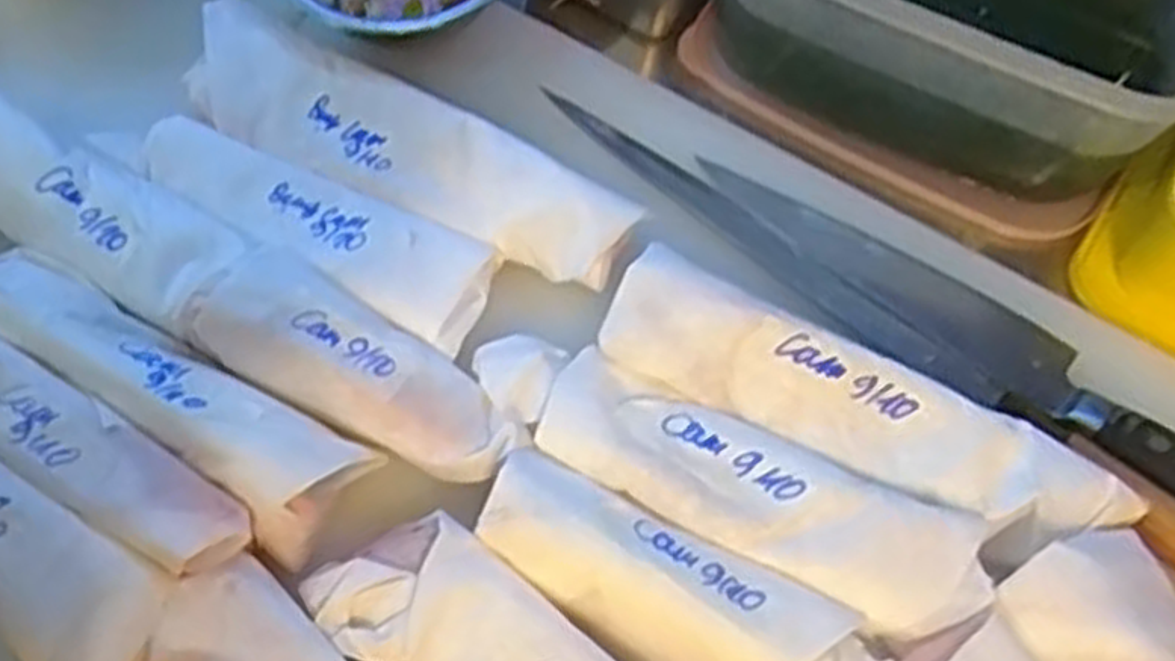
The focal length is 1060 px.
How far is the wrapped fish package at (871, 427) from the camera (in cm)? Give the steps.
Edge pixels: (639, 256), (1124, 526)
Physical size ≈ 23.1 cm
Size in the image = √((1124 - 639)² + (526 - 256)²) = 555 px
Depth = focal length · physical size / size in the image = 1060 · 23.1 / 555 = 44.1 cm
